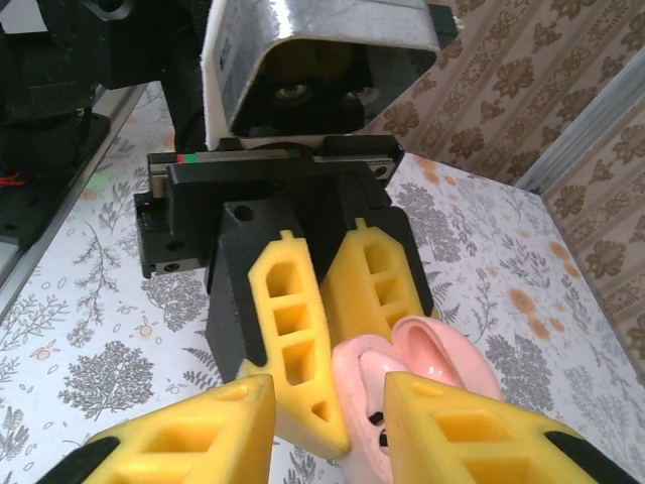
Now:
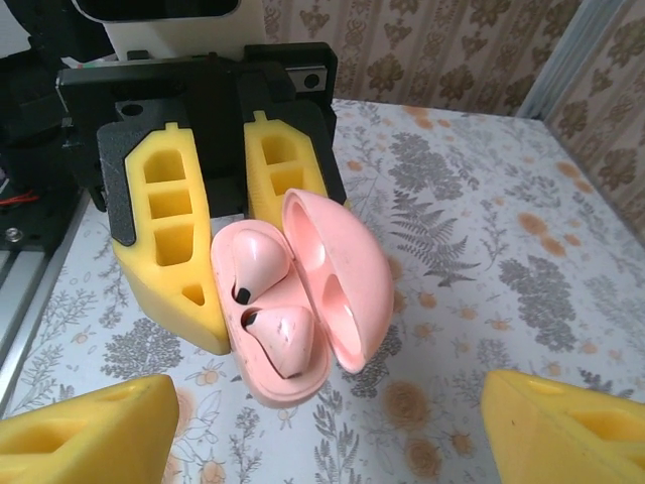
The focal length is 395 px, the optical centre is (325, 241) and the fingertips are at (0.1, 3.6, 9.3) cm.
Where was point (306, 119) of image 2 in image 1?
[398, 226]
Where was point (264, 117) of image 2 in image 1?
[364, 224]
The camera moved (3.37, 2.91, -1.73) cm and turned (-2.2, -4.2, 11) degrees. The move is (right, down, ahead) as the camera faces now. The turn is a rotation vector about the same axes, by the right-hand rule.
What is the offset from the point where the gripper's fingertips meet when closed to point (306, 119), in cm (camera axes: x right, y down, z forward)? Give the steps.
Same point in image 1: (398, 226)
Lens distortion: small
With the camera's turn undone = (398, 226) rotated by (2.2, 4.2, -11) degrees = (423, 194)
Parallax in x = 423 - 306 = 117 px
Pixels from centre = 423 - 325 = 98 px
Depth = (focal length · move right - pixels from centre · move ahead) / parallax = (395 · 3.37 - 98 · (-1.73)) / 117 = (1331.15 - (-169.54)) / 117 = 1500.69 / 117 = 12.8 cm
Right of the camera = (x - centre x) · depth / focal length = (306 - 325) · 12.8 / 395 = -0.6 cm
Down from the camera = (y - centre y) · depth / focal length = (119 - 241) · 12.8 / 395 = -4.0 cm
From the fingertips = (right, down, depth) - fingertips = (-0.6, -4.0, 12.8) - (0.1, 3.6, 9.3) = (-0.7, -7.6, 3.5) cm
Is that point where the fingertips would close? no
